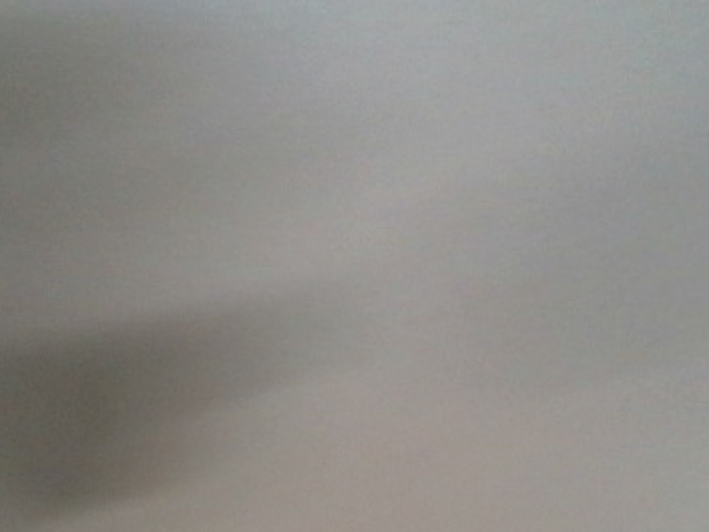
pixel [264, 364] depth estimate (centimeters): 30
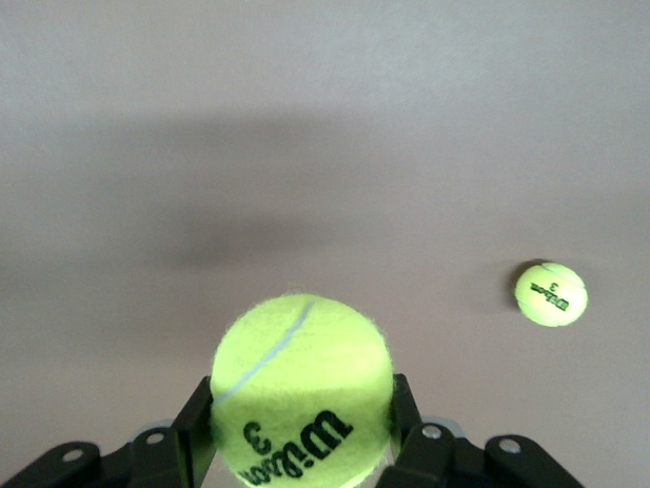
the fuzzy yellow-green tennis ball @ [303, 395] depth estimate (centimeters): 11
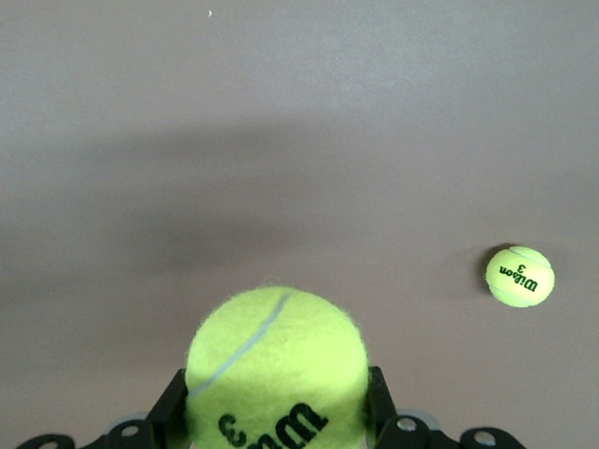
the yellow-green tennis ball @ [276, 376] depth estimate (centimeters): 11
